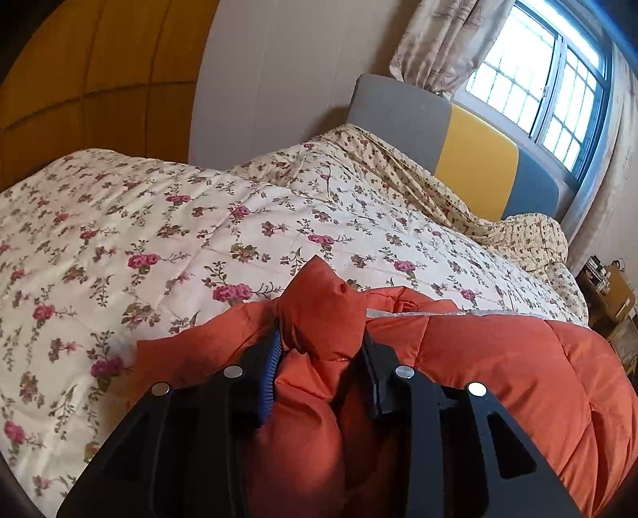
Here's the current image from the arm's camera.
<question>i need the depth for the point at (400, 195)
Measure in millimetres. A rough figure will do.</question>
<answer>838</answer>
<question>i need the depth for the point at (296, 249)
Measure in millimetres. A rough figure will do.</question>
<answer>243</answer>
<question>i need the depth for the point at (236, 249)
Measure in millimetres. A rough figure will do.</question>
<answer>217</answer>
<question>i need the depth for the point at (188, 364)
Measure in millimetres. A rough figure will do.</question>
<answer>101</answer>
